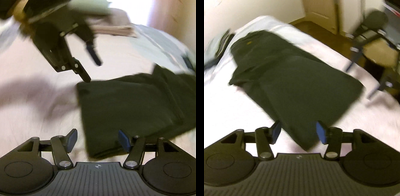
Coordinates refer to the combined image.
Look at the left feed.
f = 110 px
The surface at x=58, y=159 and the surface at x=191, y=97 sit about 415 millimeters from each other.
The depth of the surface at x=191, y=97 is 288 millimeters.
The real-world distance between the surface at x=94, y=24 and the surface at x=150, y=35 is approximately 531 millimeters.
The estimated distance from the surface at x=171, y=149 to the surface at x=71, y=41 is 610 millimeters.
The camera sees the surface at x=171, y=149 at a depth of 68 millimeters.
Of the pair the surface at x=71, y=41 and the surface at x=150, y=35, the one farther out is the surface at x=150, y=35.
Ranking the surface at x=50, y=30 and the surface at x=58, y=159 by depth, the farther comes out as the surface at x=50, y=30.
